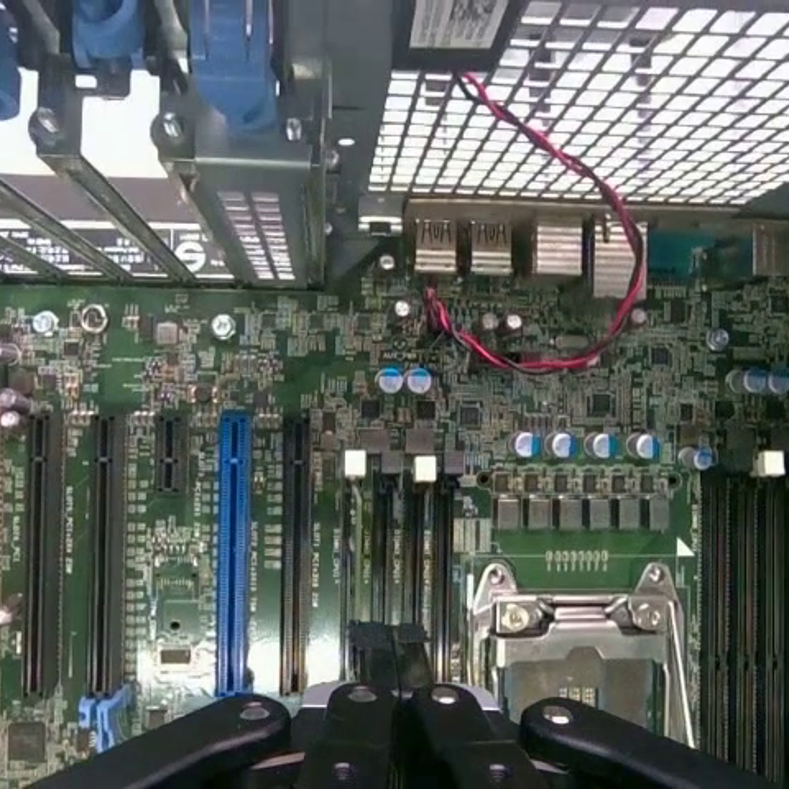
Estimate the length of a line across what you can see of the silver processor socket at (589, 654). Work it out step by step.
Actual size ≈ 7.3 cm
Edge pixels: (471, 657), (685, 653)
Size in the image = √((685 - 471)² + (657 - 653)²) = 214 px
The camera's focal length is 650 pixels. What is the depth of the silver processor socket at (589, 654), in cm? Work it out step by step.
Depth = focal length × actual size / size in the image = 650 × 7.3 / 214 = 22.2 cm
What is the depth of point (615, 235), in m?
0.194
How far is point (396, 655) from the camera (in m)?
0.123
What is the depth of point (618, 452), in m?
0.222
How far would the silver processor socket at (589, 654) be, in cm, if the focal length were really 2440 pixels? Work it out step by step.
Depth = focal length × actual size / size in the image = 2440 × 7.3 / 214 = 83.2 cm
